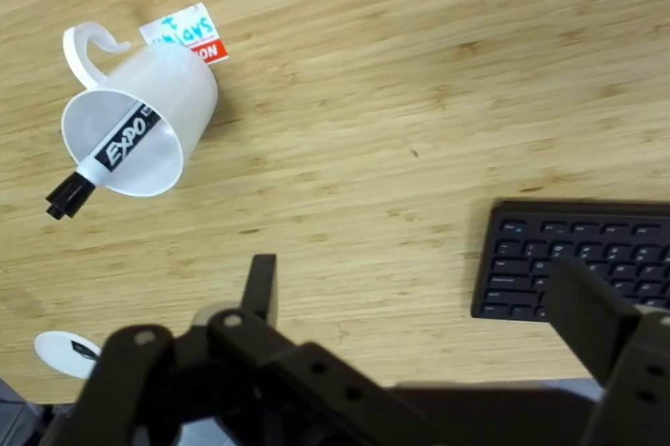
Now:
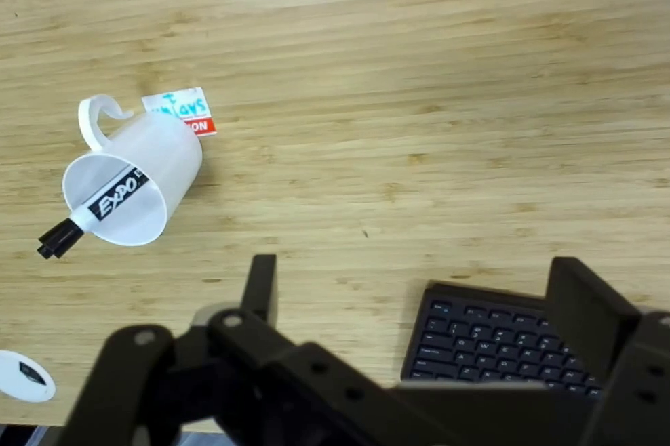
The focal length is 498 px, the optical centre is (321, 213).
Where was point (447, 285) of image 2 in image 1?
[517, 201]
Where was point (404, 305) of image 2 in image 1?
[468, 231]
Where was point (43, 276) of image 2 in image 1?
[76, 250]
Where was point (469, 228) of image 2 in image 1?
[539, 128]
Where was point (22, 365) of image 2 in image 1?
[74, 343]
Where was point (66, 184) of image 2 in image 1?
[66, 133]
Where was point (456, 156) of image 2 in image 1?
[517, 38]
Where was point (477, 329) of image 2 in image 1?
[558, 248]
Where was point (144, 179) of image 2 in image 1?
[153, 118]
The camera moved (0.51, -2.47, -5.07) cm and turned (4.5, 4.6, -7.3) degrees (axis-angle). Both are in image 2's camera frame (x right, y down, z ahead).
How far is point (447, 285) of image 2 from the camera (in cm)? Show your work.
Same point in image 1: (517, 201)
Lens distortion: small
With the camera's turn undone = (517, 201) rotated by (-4.5, -4.6, 7.3) degrees = (470, 262)
Parallax in x = 470 − 447 = 23 px
Pixels from centre = 470 − 321 = 149 px
Depth = (focal length × move right − pixels from centre × move ahead) / parallax = (498 × 0.51 − 149 × (-5.07)) / 23 = (253.98 − (-755.43)) / 23 = 1009.41 / 23 = 43.9 cm
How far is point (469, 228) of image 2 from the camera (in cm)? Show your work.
Same point in image 1: (539, 128)
Lens distortion: small
With the camera's turn undone = (539, 128) rotated by (-4.5, -4.6, 7.3) degrees = (498, 194)
Parallax in y = 194 − 228 = -34 px
Pixels from centre = 194 − 213 = -19 px
Depth = (focal length × move down − pixels from centre × move ahead) / parallax = (498 × (-2.47) − (-19) × (-5.07)) / (-34) = (-1230.06 − 96.33) / (-34) = -1326.39 / (-34) = 39.0 cm
